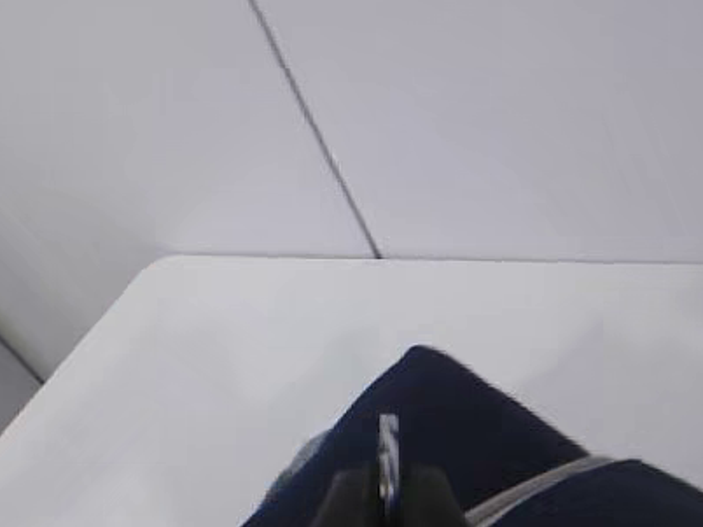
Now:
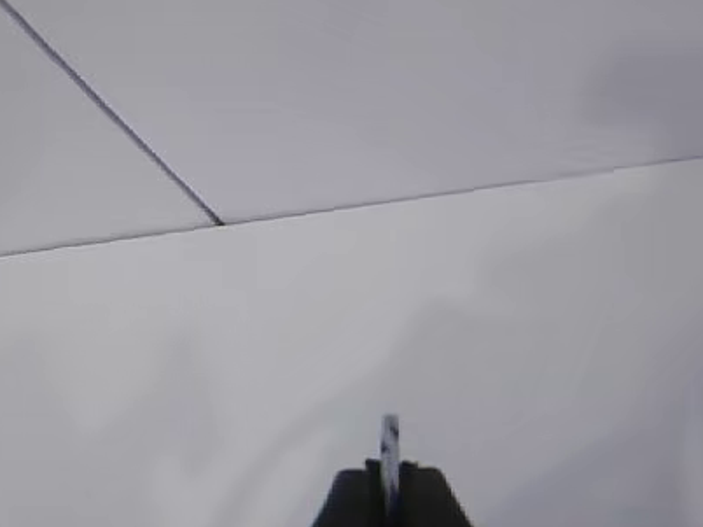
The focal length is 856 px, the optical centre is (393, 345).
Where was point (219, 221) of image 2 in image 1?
[378, 254]
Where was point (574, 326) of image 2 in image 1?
[690, 382]
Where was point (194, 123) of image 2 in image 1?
[389, 165]
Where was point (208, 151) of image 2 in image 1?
[392, 191]
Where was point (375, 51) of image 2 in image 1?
[562, 129]
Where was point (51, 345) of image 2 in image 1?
[212, 332]
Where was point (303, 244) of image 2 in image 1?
[452, 283]
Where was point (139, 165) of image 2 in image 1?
[328, 194]
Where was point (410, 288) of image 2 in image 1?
[544, 331]
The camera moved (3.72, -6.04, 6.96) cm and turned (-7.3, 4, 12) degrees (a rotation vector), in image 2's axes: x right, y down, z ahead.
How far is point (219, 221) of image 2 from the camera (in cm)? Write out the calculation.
In image 1: (378, 254)
Lens distortion: small
Without the rotation = (378, 254) rotated by (7.3, -4, -12) degrees = (287, 153)
Parallax in x = 287 - 219 = 68 px
Pixels from centre = 287 - 393 = -106 px
Depth = (focal length · move right - pixels from centre · move ahead) / parallax = (856 · 3.72 - (-106) · 6.96) / 68 = (3184.32 - (-737.76)) / 68 = 3922.08 / 68 = 57.7 cm
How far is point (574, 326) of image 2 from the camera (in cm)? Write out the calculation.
In image 1: (690, 382)
Lens distortion: small
Without the rotation = (690, 382) rotated by (7.3, -4, -12) degrees = (617, 218)
Parallax in y = 218 - 326 = -108 px
Pixels from centre = 218 - 345 = -127 px
Depth = (focal length · move down - pixels from centre · move ahead) / parallax = (856 · (-6.04) - (-127) · 6.96) / (-108) = (-5170.24 - (-883.92)) / (-108) = -4286.32 / (-108) = 39.7 cm
